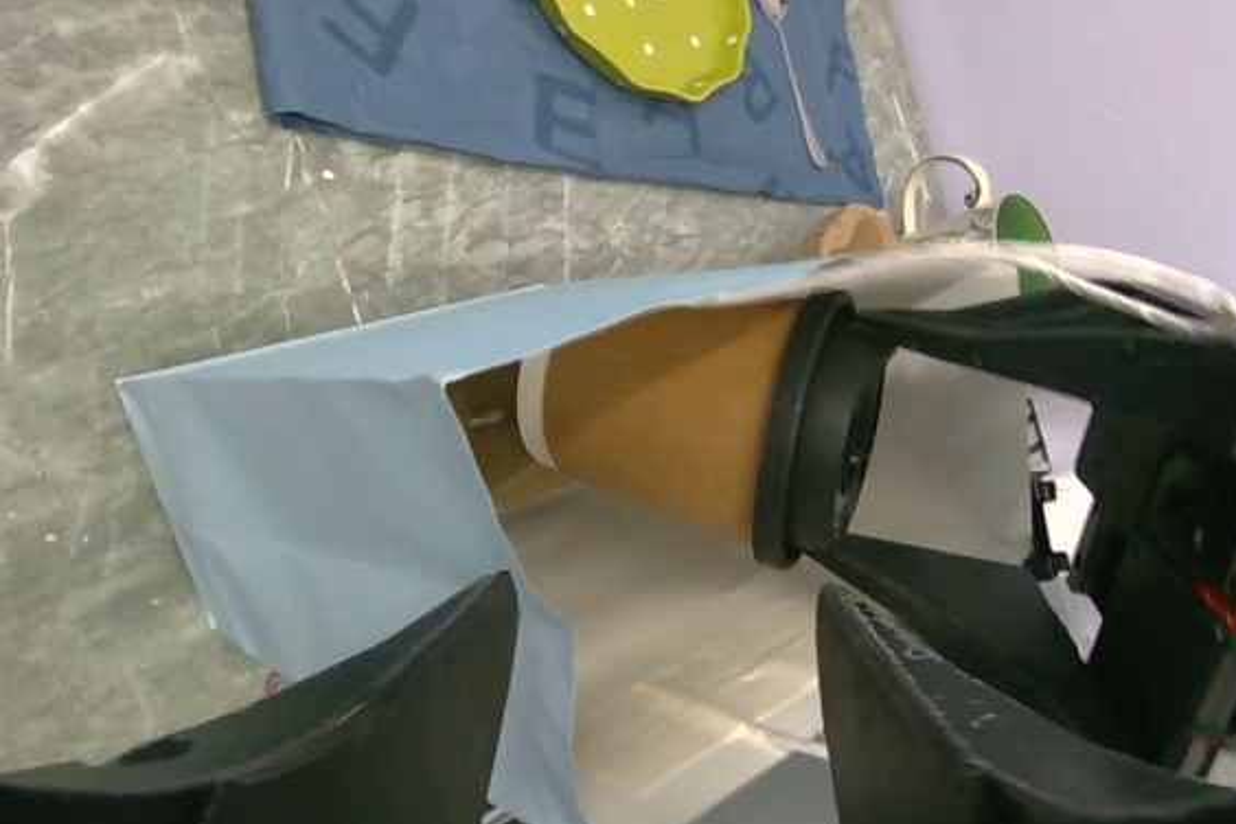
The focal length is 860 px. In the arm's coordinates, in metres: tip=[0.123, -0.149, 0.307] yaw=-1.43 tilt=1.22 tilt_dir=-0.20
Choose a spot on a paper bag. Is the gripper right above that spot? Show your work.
Paper bag: pixel (649, 632)
Spot straight below the gripper: (302, 628)
Gap right in the picture ≈ 0.100 m
Gap up in the picture ≈ 0.002 m
Picture right, in the arm's axes = (cos(yaw), sin(yaw)) = (cos(-1.43), sin(-1.43)) = (0.140, -0.990)
Picture up, in the arm's axes = (-sin(yaw), cos(yaw)) = (0.990, 0.140)
Move = gap right * picture right + gap up * picture up = 0.100 * (0.140, -0.990) + 0.002 * (0.990, 0.140) = (0.016, -0.099) m
New position = tip + move = (0.123, -0.149) + (0.016, -0.099) = (0.139, -0.248) m
Length of the move = sqrt(0.016^2 + (-0.099)^2) = 0.100 m
Lined up (within 0.02 m)? 0.100 >= 0.02, so no
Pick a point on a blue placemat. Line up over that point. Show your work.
Blue placemat: pixel (441, 55)
Spot straight below the gripper: (302, 628)
Gap right in the picture ≈ 0.071 m
Gap up in the picture ≈ 0.316 m
Picture right, in the arm's axes = (cos(yaw), sin(yaw)) = (cos(-1.43), sin(-1.43)) = (0.140, -0.990)
Picture up, in the arm's axes = (-sin(yaw), cos(yaw)) = (0.990, 0.140)
Move = gap right * picture right + gap up * picture up = 0.071 * (0.140, -0.990) + 0.316 * (0.990, 0.140) = (0.323, -0.026) m
New position = tip + move = (0.123, -0.149) + (0.323, -0.026) = (0.446, -0.175) m
Length of the move = sqrt(0.323^2 + (-0.026)^2) = 0.324 m
Lined up already (within 0.02 m)? 0.324 >= 0.02, so no
